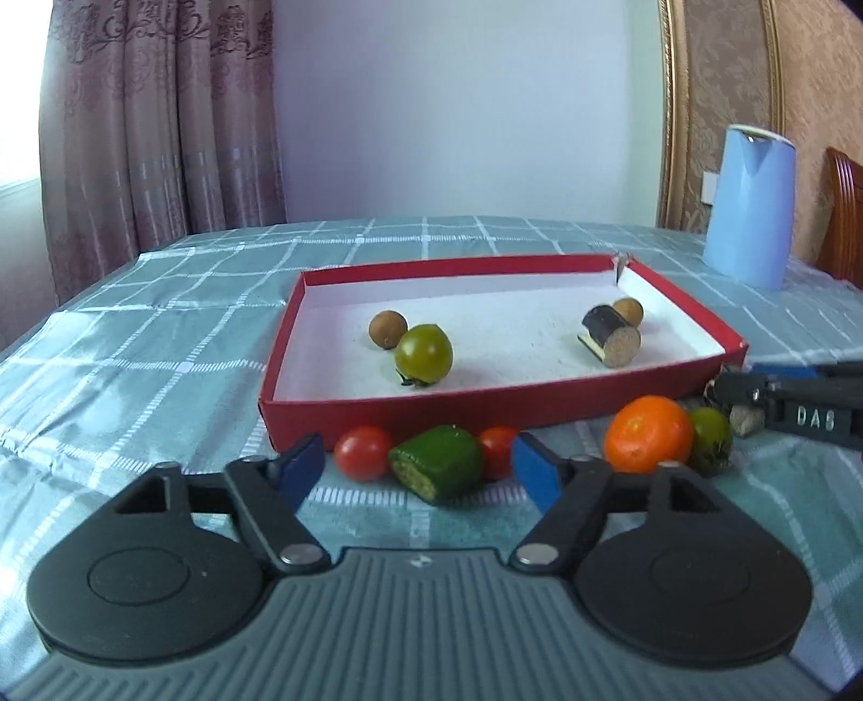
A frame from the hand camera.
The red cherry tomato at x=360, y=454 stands 2.1 centimetres high.
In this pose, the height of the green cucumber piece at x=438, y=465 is 2.7 centimetres.
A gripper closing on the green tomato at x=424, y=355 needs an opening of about 3.4 centimetres.
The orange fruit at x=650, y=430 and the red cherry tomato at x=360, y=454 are 13.0 centimetres apart.
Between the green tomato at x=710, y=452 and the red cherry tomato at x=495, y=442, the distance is 11.0 centimetres.
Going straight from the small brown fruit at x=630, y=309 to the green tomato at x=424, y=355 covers 17.9 centimetres.
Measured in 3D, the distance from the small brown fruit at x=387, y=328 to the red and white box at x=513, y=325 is 10.2 centimetres.
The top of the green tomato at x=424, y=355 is 3.3 centimetres above the tabletop.
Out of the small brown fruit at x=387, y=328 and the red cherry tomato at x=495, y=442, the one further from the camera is the small brown fruit.
